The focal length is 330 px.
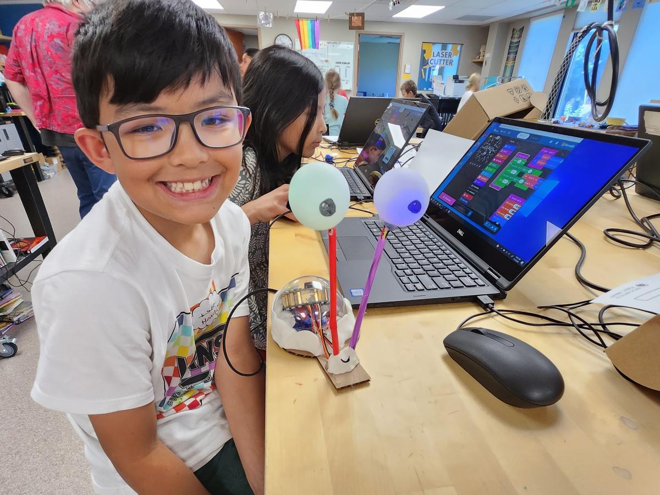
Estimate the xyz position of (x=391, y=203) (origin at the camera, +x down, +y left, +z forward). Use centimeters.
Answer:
(-5, -6, 34)

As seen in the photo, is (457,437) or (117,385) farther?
(117,385)

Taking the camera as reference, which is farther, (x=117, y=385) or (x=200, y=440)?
(x=200, y=440)

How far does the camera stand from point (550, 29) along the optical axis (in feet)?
17.1

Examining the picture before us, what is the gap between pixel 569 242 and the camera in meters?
0.82

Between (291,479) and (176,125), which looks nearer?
(291,479)

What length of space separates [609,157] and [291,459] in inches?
24.7

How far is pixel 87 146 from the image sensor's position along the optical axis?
1.53ft

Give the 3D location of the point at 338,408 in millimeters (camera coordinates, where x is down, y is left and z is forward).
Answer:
(193, -10, 391)

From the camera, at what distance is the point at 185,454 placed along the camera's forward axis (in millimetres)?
568

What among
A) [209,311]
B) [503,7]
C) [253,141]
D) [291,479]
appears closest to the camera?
[291,479]

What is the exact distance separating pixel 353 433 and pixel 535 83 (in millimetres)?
6959

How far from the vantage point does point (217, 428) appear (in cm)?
61

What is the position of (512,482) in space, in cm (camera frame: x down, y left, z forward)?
(23, -18, 32)

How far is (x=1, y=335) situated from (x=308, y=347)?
1716 mm

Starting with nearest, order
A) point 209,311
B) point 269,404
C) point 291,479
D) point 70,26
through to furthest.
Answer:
point 291,479 < point 269,404 < point 209,311 < point 70,26

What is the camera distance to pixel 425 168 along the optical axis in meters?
1.02

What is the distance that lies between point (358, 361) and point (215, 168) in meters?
0.35

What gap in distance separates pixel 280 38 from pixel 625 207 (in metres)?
6.26

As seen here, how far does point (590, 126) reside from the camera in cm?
136

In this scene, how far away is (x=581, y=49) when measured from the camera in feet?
3.73

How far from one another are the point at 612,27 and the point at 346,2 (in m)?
5.10

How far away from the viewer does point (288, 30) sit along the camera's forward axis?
594 centimetres
